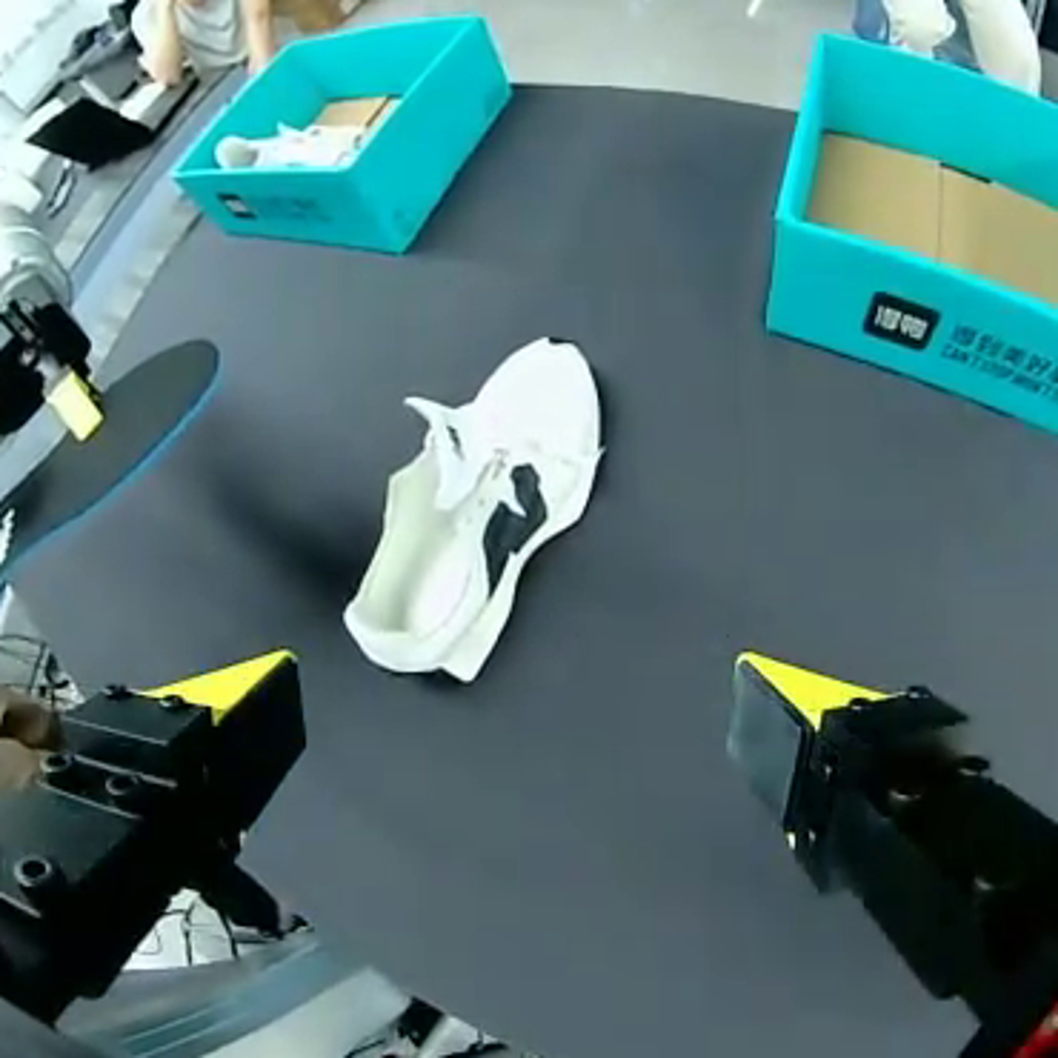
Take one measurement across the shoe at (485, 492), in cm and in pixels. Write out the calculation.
True size ~ 26.8 cm
Edge pixels: (433, 670), (529, 344)
Size in pixels = sqrt((529 - 433)**2 + (670 - 344)**2) = 340 px
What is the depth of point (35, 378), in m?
0.339
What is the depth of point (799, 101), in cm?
163.6
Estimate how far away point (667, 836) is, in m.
0.360
